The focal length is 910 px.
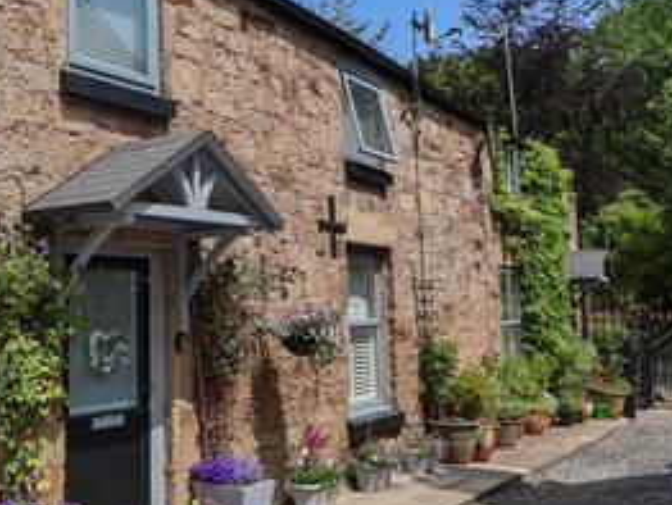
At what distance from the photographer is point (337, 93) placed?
957 cm

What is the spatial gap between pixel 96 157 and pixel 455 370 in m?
6.32

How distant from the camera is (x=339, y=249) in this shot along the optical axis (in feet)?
30.7

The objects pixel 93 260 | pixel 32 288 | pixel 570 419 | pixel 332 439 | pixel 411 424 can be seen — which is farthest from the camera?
pixel 570 419

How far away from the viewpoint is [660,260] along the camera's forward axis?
111 ft

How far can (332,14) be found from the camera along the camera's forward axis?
30952mm

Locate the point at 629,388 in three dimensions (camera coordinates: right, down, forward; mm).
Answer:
(4656, 2189, 16107)

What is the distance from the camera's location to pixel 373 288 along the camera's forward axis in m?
10.4

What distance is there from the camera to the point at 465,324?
1260cm

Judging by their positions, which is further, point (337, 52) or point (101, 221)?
point (337, 52)

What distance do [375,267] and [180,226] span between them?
4322 mm

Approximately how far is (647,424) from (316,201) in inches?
332

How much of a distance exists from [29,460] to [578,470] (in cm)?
732

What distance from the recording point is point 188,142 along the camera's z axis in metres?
5.94

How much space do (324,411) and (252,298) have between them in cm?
168

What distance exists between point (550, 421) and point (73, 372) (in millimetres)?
9700

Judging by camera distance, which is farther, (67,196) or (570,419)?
(570,419)

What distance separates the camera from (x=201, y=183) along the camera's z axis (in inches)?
244

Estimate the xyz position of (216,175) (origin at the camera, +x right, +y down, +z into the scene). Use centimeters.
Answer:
(-83, -54, 630)

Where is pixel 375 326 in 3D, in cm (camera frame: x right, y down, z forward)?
(41, 82, 1044)

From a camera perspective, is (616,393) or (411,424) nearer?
(411,424)

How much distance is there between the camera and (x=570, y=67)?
27761mm

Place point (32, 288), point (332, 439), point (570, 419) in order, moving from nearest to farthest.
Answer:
1. point (32, 288)
2. point (332, 439)
3. point (570, 419)
